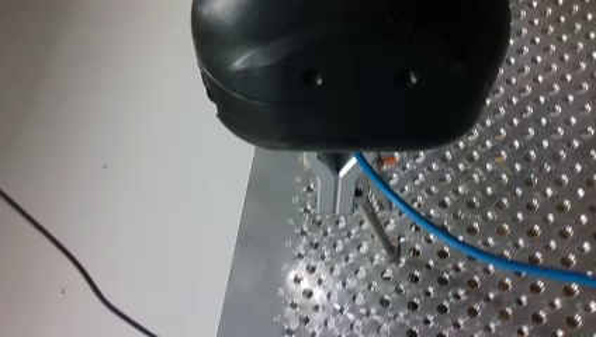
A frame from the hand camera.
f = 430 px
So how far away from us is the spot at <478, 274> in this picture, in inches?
12.0
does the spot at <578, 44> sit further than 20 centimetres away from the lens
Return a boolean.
True
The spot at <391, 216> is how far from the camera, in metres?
0.341
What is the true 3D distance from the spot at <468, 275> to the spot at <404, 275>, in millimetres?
45
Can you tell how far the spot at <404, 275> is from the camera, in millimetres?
319
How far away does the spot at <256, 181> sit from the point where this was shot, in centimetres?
39.3
